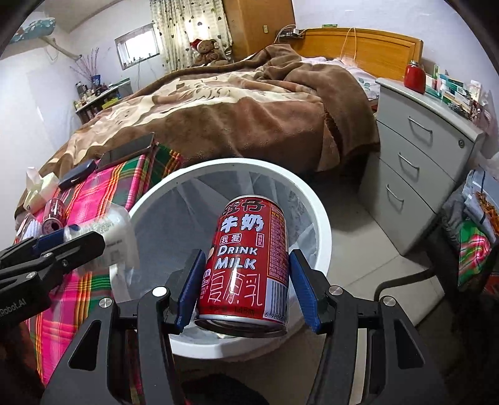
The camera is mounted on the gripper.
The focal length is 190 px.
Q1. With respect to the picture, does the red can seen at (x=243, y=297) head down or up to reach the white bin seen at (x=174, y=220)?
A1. Up

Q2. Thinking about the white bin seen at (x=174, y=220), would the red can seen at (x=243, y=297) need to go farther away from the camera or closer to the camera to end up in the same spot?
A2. Farther

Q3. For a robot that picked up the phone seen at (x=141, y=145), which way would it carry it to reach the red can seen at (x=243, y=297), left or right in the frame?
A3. Right

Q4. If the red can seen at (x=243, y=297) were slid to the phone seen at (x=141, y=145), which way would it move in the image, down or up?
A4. Up

